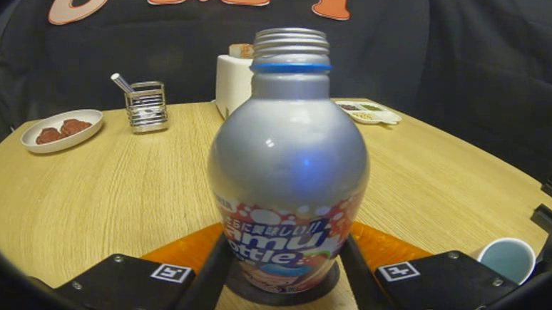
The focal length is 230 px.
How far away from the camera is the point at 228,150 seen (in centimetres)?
8.1

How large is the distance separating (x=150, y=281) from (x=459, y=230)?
289 millimetres

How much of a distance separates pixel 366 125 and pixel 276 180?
16.81 inches

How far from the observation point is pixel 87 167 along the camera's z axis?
0.244 meters

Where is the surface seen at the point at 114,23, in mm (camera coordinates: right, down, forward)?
(-384, -345, 362)

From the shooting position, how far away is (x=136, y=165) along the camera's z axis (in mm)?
261

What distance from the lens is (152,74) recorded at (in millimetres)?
486

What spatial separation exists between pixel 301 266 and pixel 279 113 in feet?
0.270

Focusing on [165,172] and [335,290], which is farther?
[165,172]

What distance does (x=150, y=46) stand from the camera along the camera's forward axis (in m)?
0.438

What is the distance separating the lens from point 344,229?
3.76 inches

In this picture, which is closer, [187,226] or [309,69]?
[309,69]

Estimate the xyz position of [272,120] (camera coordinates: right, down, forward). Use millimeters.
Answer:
(-1, -13, 78)

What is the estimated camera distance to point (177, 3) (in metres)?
0.395

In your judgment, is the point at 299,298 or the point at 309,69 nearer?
the point at 309,69

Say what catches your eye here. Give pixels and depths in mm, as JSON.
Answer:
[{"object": "bottle", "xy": [288, 176], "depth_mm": 74}, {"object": "round wooden table", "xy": [116, 190], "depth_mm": 216}, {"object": "coaster", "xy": [284, 294], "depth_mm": 130}]

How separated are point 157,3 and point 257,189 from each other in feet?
1.883

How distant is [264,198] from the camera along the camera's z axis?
77 mm
